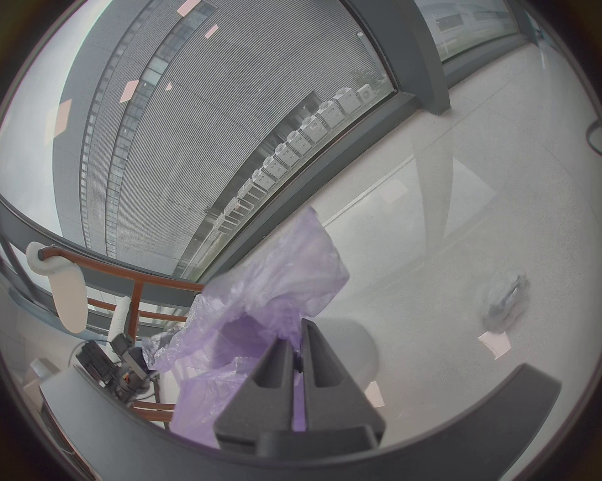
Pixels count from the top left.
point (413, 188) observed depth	30.9 cm
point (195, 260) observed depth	76.8 cm
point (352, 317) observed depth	31.6 cm
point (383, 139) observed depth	39.3 cm
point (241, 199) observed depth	58.6 cm
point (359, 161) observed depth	43.1 cm
